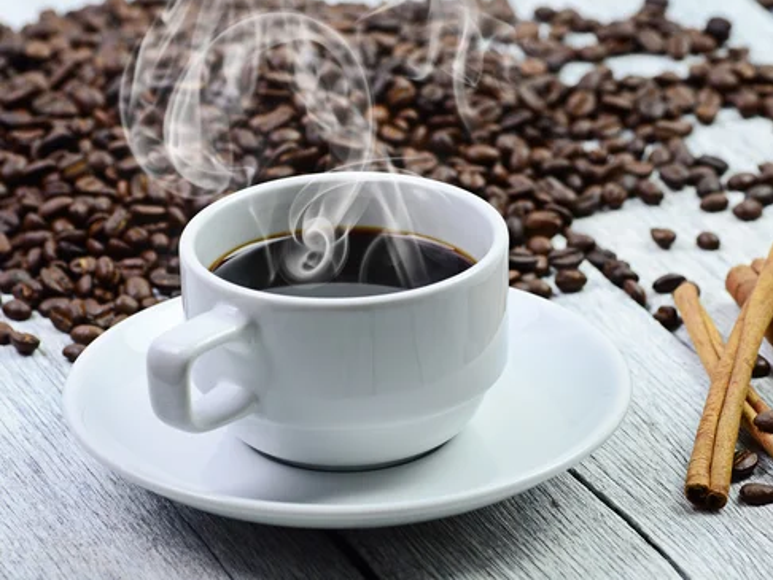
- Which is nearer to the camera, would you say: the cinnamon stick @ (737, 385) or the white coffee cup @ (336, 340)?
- That's the white coffee cup.
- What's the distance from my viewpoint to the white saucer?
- Somewhere near 49.7cm.
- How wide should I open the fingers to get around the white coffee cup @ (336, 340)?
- It's about 9.0cm across.
